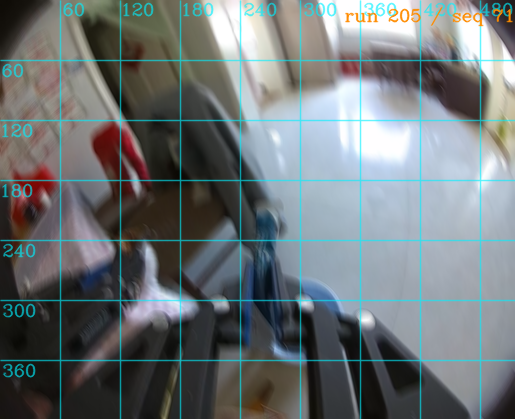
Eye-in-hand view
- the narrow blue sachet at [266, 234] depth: 135 millimetres
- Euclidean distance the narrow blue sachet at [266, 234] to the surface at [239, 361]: 790 millimetres
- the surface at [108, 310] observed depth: 77 millimetres
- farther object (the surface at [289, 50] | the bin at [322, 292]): the surface at [289, 50]
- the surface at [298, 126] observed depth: 1736 millimetres
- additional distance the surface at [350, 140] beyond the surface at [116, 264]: 1246 millimetres
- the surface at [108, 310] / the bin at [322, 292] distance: 566 millimetres
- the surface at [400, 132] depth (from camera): 1344 millimetres
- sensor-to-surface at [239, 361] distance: 658 millimetres
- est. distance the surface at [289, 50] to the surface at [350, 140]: 2139 millimetres
